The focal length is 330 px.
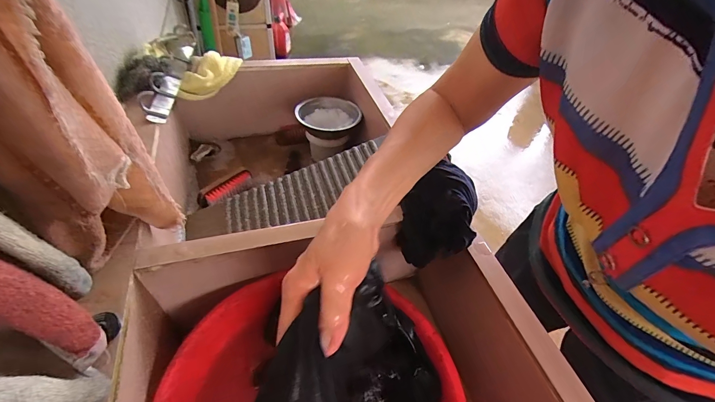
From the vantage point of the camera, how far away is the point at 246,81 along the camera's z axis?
826 mm

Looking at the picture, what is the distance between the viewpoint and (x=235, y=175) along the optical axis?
0.763 metres

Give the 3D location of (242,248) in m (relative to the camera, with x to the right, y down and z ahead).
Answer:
(-0.158, 0.065, 0.448)

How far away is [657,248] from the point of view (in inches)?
7.89

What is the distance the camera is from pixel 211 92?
784 mm

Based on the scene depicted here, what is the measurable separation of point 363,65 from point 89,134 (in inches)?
93.90

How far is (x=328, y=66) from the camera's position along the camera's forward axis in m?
0.890

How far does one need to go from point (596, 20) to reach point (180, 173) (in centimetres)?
77.7

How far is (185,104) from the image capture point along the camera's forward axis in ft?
2.501

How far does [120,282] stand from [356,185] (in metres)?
0.337

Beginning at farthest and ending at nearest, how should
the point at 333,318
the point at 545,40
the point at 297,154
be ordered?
the point at 297,154 > the point at 545,40 > the point at 333,318

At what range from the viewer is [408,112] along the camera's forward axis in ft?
1.216

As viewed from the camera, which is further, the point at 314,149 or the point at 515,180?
the point at 515,180

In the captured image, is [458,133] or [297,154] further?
[297,154]

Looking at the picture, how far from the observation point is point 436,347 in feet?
1.481

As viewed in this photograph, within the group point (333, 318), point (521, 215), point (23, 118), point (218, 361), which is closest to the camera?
point (333, 318)

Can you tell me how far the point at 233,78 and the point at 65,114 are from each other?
1.863 feet

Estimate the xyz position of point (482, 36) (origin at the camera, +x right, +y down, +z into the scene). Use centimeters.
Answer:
(11.5, -15.1, 30.0)

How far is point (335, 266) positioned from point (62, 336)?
0.750 ft

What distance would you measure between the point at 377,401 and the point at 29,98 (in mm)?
483

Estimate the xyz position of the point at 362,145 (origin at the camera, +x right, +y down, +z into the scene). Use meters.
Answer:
(0.010, -0.116, 0.682)

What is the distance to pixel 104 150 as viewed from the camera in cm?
33.7

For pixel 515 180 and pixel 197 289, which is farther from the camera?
pixel 515 180
